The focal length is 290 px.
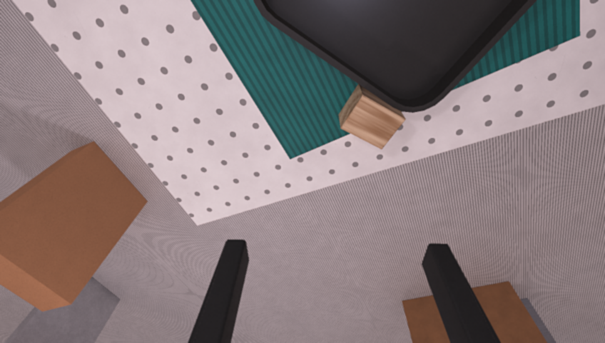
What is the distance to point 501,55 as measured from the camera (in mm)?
338

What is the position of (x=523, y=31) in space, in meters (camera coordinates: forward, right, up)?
(0.322, 0.243, 0.154)

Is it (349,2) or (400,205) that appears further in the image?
(400,205)

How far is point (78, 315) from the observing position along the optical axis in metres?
1.652

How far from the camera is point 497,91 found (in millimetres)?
361

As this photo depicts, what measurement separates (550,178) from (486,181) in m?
0.265

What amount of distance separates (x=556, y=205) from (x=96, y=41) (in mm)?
1748

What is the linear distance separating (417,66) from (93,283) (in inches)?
85.29

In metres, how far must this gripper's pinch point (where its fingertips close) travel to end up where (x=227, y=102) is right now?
0.314

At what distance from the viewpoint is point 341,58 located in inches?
13.52

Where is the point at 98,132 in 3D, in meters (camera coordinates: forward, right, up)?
(1.223, -0.849, 0.165)

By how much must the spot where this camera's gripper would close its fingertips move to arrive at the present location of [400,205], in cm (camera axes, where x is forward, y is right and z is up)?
(126.2, 45.1, -13.1)

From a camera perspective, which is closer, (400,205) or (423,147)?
(423,147)

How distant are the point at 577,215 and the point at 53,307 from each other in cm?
216.7

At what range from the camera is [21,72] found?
3.594 feet

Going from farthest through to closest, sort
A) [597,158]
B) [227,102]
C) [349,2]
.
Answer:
[597,158], [227,102], [349,2]

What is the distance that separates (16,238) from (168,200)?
575 millimetres

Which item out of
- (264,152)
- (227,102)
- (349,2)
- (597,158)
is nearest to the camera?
(349,2)

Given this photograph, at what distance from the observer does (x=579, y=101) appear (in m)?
0.364

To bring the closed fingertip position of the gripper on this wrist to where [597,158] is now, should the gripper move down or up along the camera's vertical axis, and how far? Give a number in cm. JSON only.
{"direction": "up", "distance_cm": 8.6}

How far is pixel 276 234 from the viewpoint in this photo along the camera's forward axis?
59.70 inches

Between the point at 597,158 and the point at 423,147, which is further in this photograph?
the point at 597,158

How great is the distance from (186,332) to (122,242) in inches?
37.11

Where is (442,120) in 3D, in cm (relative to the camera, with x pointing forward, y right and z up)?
(38.5, 18.3, 6.7)

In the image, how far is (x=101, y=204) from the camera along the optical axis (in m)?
1.192

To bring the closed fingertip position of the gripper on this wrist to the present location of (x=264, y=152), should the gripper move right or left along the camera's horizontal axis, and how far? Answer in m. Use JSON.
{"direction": "left", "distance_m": 0.068}

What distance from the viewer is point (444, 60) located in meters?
0.340
